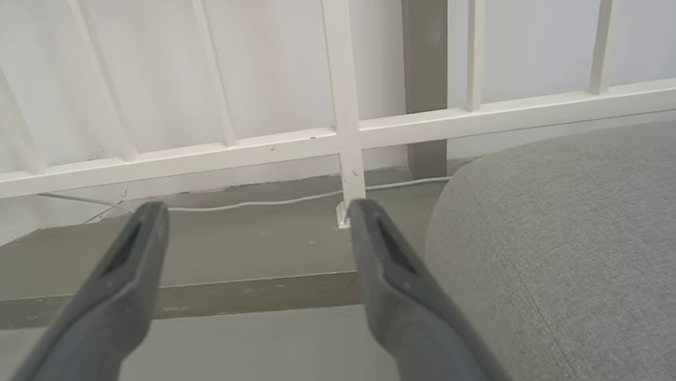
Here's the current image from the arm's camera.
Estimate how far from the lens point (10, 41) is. 80.8 centimetres.
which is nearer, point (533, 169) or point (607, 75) Point (533, 169).
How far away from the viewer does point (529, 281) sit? 35.6 centimetres.
